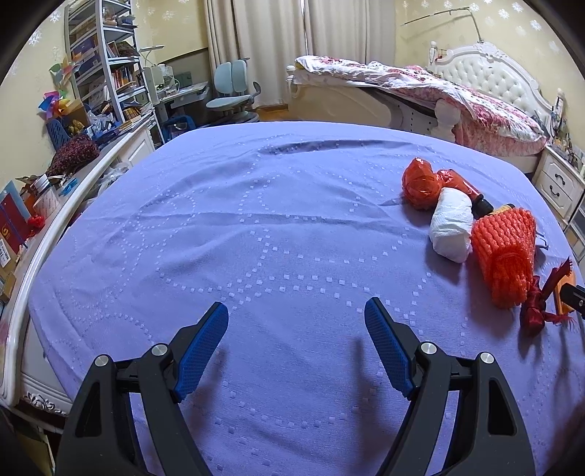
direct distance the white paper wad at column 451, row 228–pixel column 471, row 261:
0.046 m.
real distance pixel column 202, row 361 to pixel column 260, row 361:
0.047 m.
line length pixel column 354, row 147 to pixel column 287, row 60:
2.693 m.
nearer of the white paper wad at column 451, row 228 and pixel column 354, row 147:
The white paper wad at column 451, row 228.
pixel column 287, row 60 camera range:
1.995 m.
